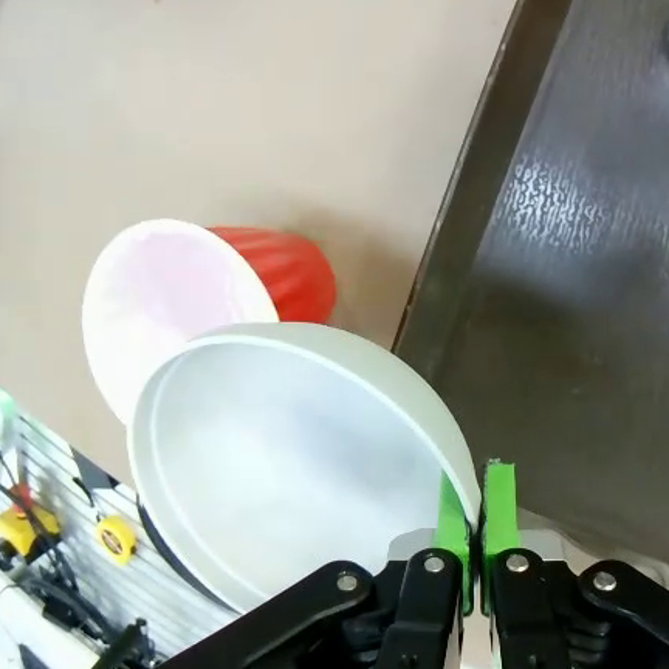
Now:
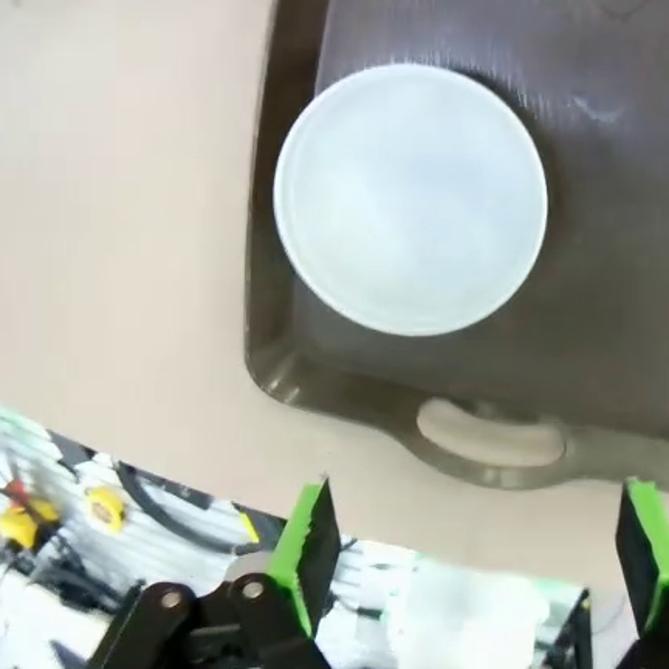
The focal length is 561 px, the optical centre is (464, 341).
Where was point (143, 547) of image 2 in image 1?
[146, 584]
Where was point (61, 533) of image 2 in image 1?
[59, 547]
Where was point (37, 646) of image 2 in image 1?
[7, 647]
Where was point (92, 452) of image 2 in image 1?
[114, 481]
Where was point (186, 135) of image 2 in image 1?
[339, 200]
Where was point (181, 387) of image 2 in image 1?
hidden
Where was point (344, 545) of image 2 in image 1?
hidden
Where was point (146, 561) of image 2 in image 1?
[146, 598]
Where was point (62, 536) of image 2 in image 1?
[60, 551]
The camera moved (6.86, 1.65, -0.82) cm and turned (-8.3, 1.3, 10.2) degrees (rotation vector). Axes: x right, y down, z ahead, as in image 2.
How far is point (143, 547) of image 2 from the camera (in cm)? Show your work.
In image 1: (146, 584)
Lens distortion: too large to triangulate
Estimated depth: about 66.3 cm
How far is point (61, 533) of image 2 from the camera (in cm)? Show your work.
In image 1: (59, 547)
Lens distortion: too large to triangulate
Estimated depth: about 68.2 cm
